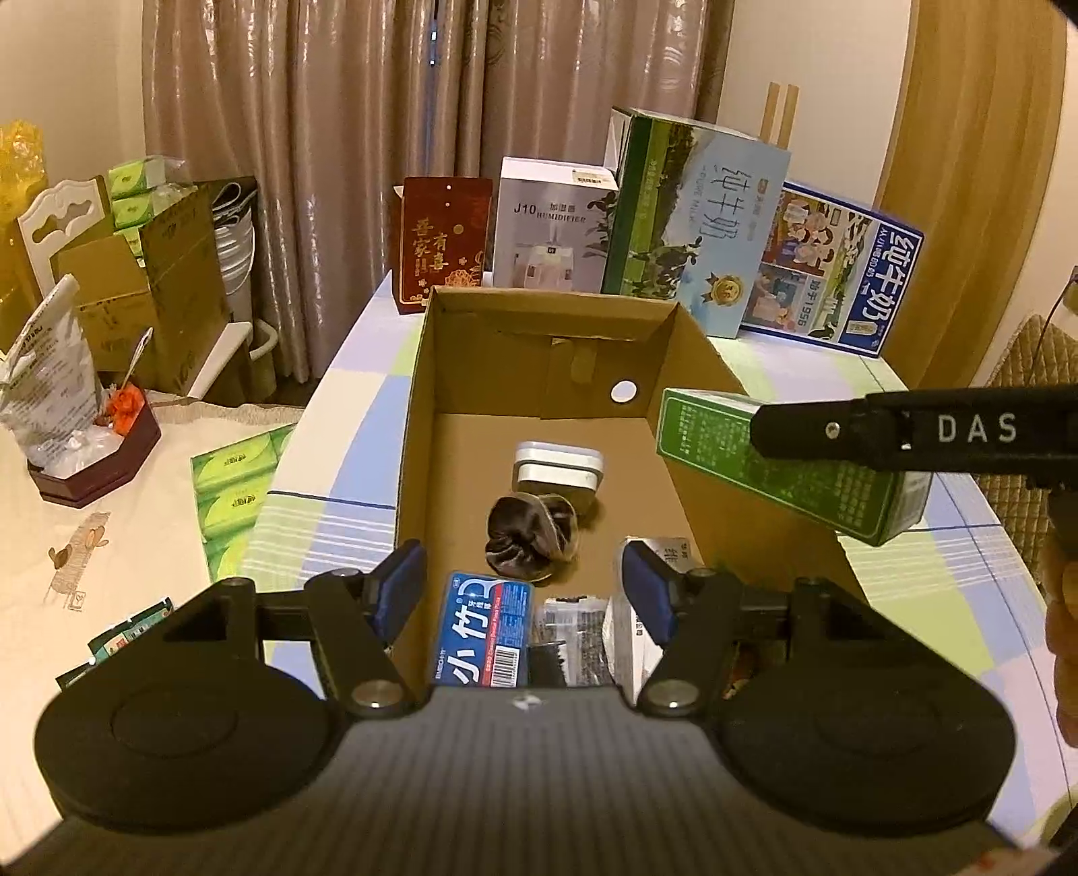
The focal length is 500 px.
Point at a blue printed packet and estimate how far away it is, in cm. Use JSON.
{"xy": [483, 629], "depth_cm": 26.6}
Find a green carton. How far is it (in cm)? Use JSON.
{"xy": [775, 465], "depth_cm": 15.8}
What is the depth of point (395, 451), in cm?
42.2
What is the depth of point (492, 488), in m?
0.400
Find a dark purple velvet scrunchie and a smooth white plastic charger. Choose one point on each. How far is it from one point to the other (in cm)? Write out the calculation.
Dark purple velvet scrunchie: pixel (531, 536), depth ≈ 31.7 cm
Smooth white plastic charger: pixel (558, 467), depth ≈ 34.4 cm
Difference across the image ≈ 4.6 cm
Depth difference = 34.4 - 31.7 = 2.7 cm
Total distance = √(difference across the image² + depth difference²) = √(4.6² + 2.7²) = 5.3 cm
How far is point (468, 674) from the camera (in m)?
0.244
